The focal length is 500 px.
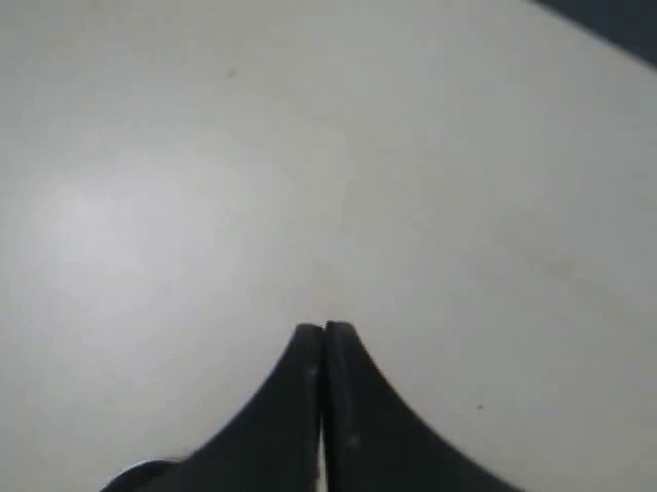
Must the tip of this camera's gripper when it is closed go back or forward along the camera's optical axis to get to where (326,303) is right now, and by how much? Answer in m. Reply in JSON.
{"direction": "forward", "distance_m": 0.201}

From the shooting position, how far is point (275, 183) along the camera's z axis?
36.2 cm

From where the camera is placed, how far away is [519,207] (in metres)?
0.338

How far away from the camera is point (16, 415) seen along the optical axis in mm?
309

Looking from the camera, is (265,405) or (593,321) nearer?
(265,405)

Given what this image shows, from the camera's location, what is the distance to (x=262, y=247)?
34.2 centimetres

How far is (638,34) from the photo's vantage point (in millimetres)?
375

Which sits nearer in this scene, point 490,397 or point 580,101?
point 490,397

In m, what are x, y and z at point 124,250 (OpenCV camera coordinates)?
(-0.139, 0.018, 0.350)

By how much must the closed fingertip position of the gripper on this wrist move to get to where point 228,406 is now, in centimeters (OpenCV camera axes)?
(-5.8, 7.6, 18.1)

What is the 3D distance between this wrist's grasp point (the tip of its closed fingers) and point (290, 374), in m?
0.031

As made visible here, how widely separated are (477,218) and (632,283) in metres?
0.098

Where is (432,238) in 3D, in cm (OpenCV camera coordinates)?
(7.0, 0.9, 33.4)

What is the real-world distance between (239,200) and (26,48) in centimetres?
25.1

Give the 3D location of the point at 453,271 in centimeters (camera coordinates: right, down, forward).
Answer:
(8.1, 3.0, 32.4)

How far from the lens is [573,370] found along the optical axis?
0.293m

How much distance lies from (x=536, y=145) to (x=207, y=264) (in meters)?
0.242

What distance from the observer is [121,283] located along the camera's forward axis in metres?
0.340

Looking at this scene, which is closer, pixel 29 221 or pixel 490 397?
pixel 490 397

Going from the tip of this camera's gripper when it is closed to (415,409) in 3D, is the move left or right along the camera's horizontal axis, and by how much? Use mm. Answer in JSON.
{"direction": "right", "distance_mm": 51}

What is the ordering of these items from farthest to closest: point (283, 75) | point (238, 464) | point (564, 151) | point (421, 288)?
point (283, 75)
point (564, 151)
point (421, 288)
point (238, 464)

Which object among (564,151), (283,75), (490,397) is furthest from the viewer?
(283,75)

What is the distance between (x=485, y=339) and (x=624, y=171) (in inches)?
6.01

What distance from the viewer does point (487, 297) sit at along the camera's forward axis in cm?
31.5

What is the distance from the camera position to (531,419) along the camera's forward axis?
0.933 feet

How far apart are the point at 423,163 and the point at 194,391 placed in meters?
0.213
